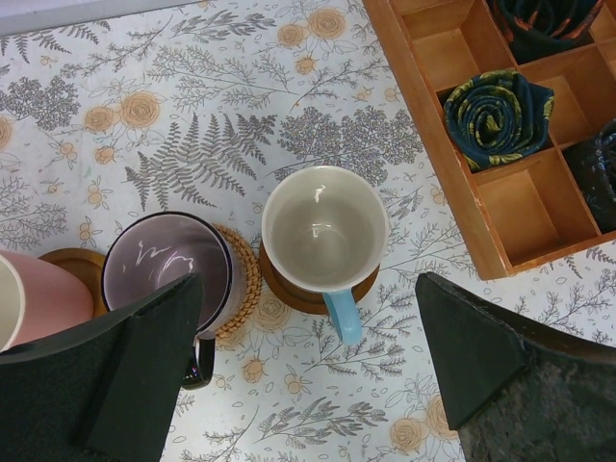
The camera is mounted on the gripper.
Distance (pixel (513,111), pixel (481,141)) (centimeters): 3.7
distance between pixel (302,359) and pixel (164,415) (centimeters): 23.1
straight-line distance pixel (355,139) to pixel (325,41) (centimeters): 11.5
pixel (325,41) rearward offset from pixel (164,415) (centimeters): 28.6
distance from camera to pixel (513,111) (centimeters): 33.7
